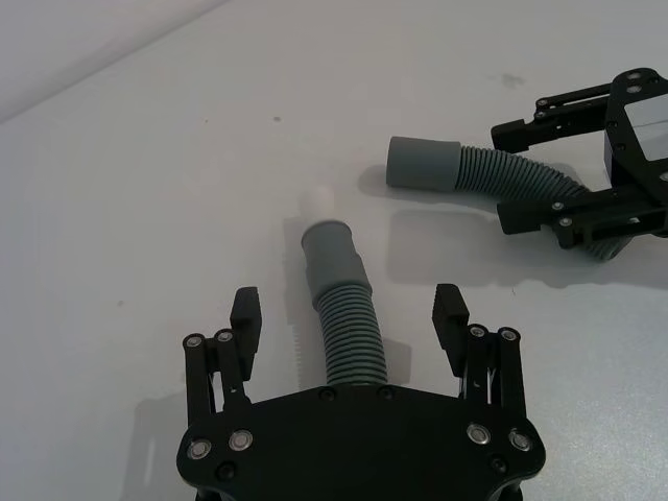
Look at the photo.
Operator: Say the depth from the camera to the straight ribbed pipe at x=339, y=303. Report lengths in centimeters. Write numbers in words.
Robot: Fifteen centimetres
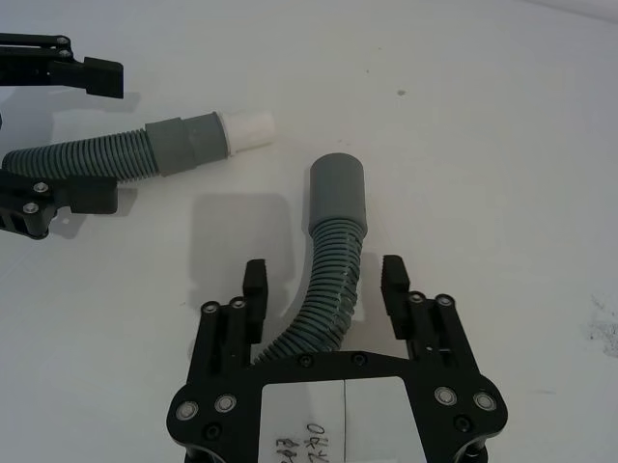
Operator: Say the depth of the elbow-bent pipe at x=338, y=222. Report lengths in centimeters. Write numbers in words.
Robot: Fifteen centimetres
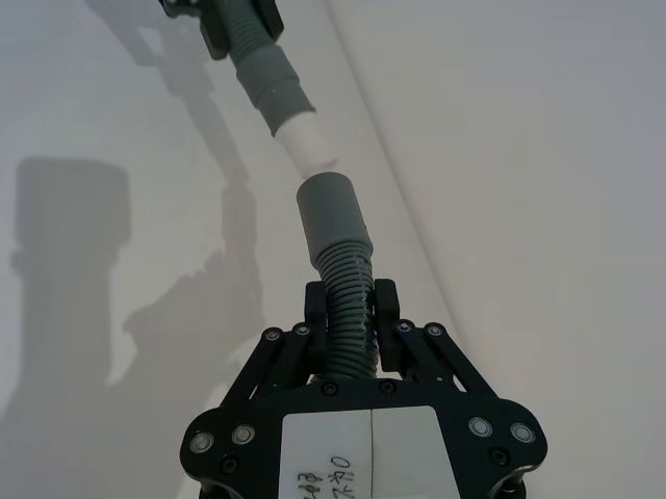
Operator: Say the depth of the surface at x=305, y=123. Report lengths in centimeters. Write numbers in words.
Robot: Nineteen centimetres
